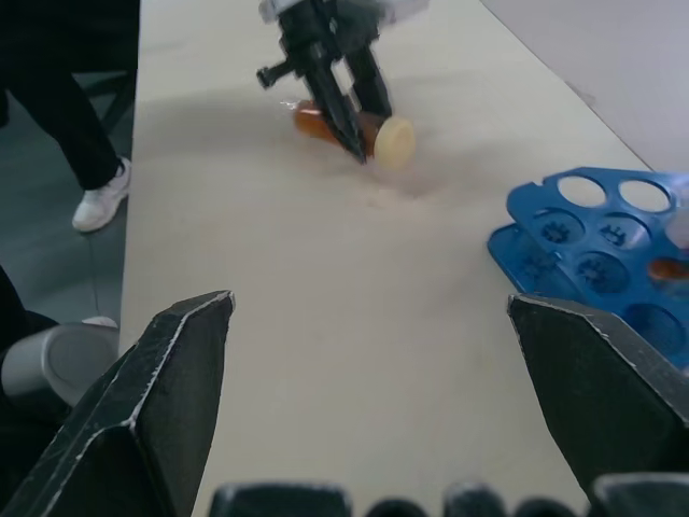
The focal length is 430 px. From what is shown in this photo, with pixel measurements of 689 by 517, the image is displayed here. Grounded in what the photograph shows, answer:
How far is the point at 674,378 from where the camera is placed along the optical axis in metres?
0.062

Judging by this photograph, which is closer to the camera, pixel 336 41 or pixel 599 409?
pixel 599 409

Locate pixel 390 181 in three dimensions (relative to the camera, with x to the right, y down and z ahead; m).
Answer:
(0.041, -0.060, 0.335)

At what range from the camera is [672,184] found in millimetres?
244

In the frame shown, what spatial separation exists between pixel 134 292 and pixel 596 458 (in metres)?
0.288

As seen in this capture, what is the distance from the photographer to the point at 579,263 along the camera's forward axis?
8.89 inches

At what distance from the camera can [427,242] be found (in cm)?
30.1

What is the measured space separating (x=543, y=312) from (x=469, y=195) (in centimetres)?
25.5

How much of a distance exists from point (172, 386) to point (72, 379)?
1.251ft

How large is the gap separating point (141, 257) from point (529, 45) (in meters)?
0.452

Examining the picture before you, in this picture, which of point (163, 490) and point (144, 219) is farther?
point (144, 219)

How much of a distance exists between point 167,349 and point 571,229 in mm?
236

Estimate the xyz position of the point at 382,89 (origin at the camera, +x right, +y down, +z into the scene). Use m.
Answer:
(0.034, -0.131, 0.330)

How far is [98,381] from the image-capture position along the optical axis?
0.063 meters

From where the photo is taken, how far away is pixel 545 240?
9.13 inches

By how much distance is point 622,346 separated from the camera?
6.8cm

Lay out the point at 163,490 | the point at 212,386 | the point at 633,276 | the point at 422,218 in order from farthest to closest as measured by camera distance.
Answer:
the point at 422,218 → the point at 633,276 → the point at 212,386 → the point at 163,490

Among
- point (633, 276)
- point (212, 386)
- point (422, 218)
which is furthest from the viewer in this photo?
point (422, 218)

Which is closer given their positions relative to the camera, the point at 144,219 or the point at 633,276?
the point at 633,276

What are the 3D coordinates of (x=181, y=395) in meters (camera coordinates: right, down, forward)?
(-0.026, 0.022, 0.069)

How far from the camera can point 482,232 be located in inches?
12.15

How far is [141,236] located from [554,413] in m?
0.303

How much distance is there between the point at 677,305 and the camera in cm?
20.7
